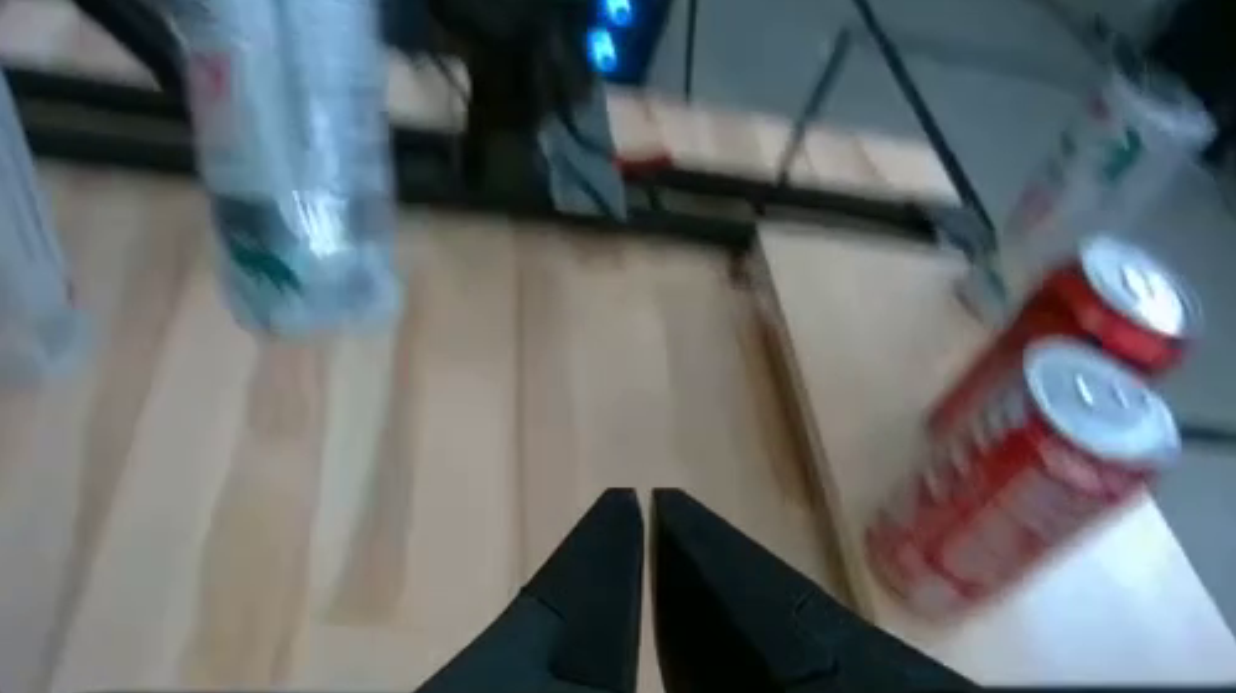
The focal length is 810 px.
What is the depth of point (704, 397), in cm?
47.8
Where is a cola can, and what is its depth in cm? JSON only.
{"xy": [1113, 300], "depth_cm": 33.3}
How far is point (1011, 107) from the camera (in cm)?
289.6
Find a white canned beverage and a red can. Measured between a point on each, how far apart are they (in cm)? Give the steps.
White canned beverage: at (1140, 134), depth: about 40.4 cm
Red can: at (1063, 444), depth: about 27.5 cm
Difference in the image plane: about 19.0 cm
Depth difference = 40.4 - 27.5 = 12.9 cm
Straight-line distance = sqrt(difference in the image plane^2 + depth difference^2) = sqrt(19.0^2 + 12.9^2) = 23.0 cm
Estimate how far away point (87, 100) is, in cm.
50.2
